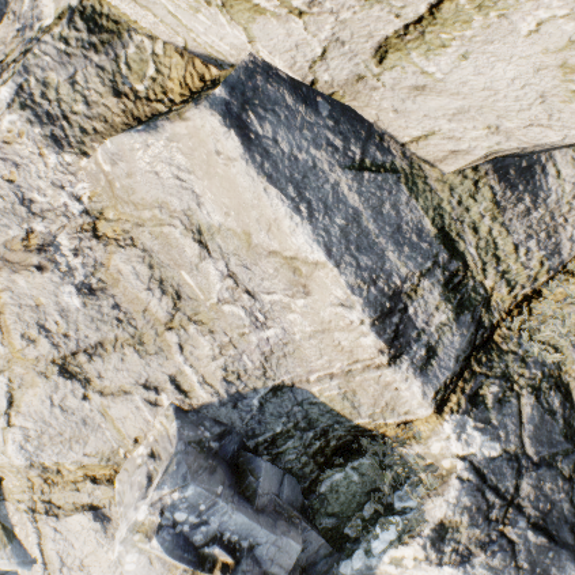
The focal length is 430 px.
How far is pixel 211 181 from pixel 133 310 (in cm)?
261

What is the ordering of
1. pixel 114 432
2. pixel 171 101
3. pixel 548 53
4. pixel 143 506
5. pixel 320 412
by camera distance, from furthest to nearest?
pixel 114 432
pixel 320 412
pixel 143 506
pixel 171 101
pixel 548 53

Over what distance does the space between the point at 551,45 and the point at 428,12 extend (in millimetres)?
1178

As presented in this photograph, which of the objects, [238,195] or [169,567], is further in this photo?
[169,567]

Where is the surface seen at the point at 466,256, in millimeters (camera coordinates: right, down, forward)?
(2599, -477, 6160)

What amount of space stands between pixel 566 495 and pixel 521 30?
273 inches

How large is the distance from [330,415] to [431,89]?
4934mm

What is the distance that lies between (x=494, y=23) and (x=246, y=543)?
7.16 metres

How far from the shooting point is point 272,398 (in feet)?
23.6

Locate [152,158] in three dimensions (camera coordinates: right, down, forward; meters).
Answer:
(-1.79, -1.75, 5.72)

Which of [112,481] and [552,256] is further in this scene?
[112,481]

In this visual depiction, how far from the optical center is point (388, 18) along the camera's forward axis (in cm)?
405

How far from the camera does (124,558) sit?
260 inches

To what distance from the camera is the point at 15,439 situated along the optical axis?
7.99 m

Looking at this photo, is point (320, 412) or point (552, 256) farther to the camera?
point (320, 412)

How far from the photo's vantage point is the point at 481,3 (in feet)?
11.7

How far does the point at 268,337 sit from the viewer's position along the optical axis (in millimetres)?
6661

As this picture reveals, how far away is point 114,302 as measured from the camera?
22.9 ft

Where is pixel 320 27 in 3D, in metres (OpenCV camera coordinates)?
(0.35, -2.83, 4.40)

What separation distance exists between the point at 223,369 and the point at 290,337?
1.31 m

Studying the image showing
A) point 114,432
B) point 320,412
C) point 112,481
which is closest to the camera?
point 320,412

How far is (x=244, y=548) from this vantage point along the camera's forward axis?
665cm

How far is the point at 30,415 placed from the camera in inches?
308
